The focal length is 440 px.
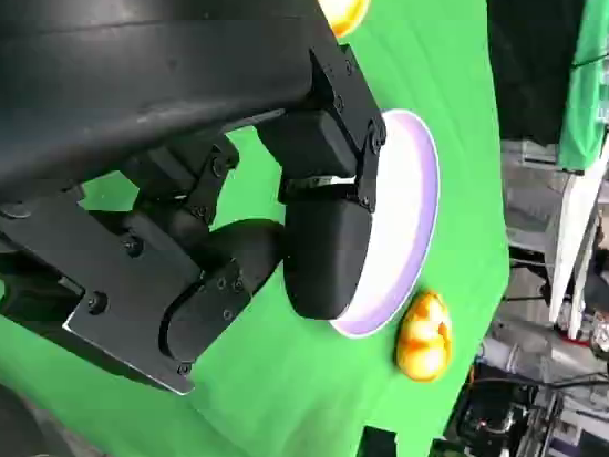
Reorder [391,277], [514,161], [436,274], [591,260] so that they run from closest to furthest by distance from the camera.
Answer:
[391,277] → [436,274] → [514,161] → [591,260]

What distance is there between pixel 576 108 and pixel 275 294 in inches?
33.21

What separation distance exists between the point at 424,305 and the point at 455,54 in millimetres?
288

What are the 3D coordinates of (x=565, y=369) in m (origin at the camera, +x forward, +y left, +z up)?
(2.441, -1.490, -0.809)

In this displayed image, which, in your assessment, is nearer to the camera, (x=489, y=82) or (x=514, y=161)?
(x=489, y=82)

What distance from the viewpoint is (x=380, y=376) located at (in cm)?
48.5

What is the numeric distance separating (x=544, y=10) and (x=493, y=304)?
22.00 inches

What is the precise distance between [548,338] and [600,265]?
1.773 ft

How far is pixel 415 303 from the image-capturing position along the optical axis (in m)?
0.493

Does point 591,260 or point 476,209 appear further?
point 591,260

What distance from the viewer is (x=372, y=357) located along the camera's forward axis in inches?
18.12

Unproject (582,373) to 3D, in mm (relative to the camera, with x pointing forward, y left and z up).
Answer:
(2399, -1568, -822)

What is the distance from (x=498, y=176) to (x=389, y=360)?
0.375m

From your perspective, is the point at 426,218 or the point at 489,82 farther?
the point at 489,82

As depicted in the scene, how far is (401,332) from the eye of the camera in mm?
489

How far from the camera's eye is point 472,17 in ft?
1.619

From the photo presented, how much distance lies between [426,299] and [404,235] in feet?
0.331

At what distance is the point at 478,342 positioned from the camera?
0.779 meters

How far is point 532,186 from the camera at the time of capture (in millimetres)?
2837

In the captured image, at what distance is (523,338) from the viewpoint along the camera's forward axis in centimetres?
266.8

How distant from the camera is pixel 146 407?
0.243m

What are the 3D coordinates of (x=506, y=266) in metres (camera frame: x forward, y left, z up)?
(0.831, -0.391, -0.073)

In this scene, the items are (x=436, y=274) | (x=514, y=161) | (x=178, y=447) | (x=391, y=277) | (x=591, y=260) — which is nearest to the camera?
(x=178, y=447)
